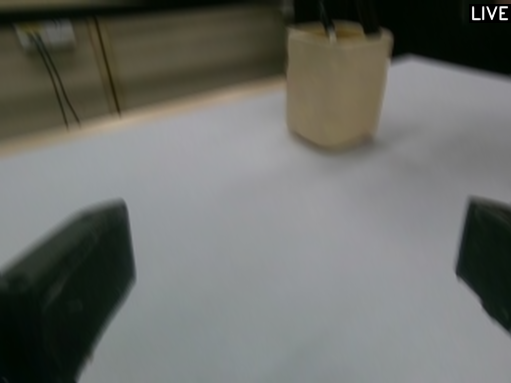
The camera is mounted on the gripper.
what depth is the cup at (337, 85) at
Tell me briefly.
About 31.6 centimetres from the camera.
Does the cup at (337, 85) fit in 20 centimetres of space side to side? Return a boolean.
True
